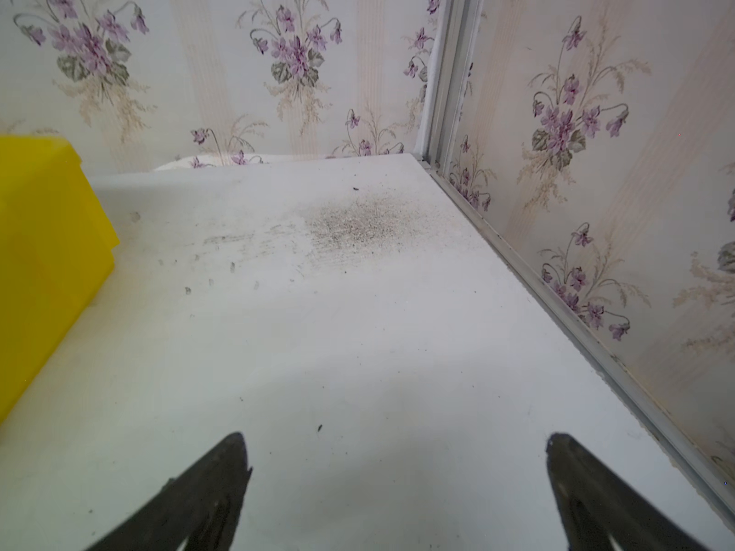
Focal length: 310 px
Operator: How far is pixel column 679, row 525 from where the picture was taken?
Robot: about 16cm
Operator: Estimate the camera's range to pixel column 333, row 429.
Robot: about 20cm
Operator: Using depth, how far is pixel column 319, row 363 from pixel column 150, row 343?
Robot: about 12cm
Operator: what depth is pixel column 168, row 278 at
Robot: about 28cm
